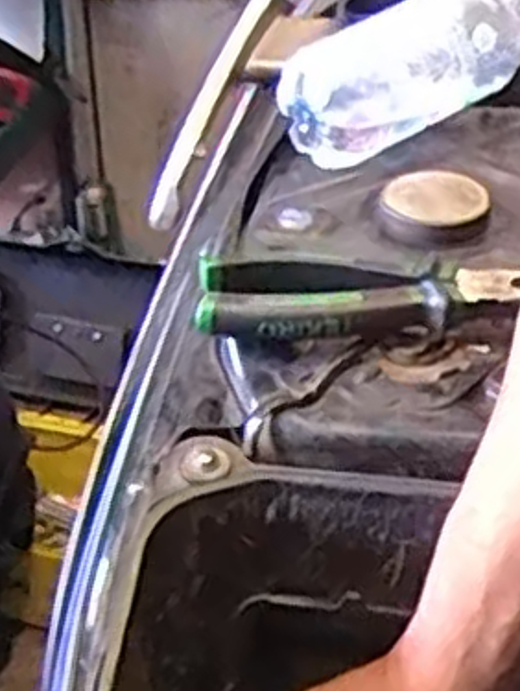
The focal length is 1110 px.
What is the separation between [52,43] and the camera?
1819 millimetres

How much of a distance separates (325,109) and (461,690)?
318mm

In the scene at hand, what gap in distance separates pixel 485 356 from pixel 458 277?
0.04m

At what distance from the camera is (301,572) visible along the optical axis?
18.65 inches

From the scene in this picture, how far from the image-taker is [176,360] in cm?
54.0

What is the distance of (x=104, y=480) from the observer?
0.54 m

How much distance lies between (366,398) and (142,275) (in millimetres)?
1168

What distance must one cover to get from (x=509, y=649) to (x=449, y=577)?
3.6 centimetres

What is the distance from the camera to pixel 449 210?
56.4 cm

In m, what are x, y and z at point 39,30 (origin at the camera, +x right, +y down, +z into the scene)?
(-0.349, -0.496, 1.784)

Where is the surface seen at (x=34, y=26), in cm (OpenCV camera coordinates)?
(-35.4, -49.8, 176.9)

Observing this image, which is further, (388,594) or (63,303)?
(63,303)

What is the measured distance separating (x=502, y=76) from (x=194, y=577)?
1.168ft

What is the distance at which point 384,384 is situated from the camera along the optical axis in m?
0.48

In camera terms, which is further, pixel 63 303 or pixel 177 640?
pixel 63 303

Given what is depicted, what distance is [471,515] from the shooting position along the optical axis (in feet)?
1.34

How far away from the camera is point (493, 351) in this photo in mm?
506

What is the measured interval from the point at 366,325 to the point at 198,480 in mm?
100

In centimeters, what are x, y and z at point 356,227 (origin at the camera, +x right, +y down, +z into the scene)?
(5.0, -6.0, 58.1)

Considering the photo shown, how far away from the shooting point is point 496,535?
15.74 inches
